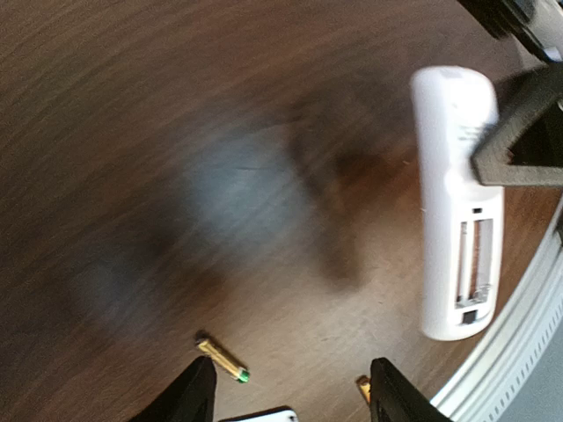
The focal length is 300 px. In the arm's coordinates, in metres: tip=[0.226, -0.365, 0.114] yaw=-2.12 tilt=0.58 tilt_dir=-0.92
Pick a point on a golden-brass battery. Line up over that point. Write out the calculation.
Golden-brass battery: pixel (206, 343)
Going straight down, the gripper lands at: (256, 314)
Offset right in the image ≈ -0.035 m
Offset up in the image ≈ -0.021 m
Image right, in the arm's axes = (cos(yaw), sin(yaw)) = (cos(-2.12), sin(-2.12)) = (-0.522, -0.853)
Image up, in the arm's axes = (-sin(yaw), cos(yaw)) = (0.853, -0.522)
Move = offset right × image right + offset up × image up = -0.035 × (-0.522, -0.853) + (-0.021) × (0.853, -0.522) = (0.000, 0.041) m
Target = tip + move = (0.226, -0.365) + (0.000, 0.041) = (0.226, -0.324) m
Distance to move = √(0.000² + 0.041²) = 0.041 m
Lined up before the move (within 0.02 m)? 0.041 ≥ 0.02, so no
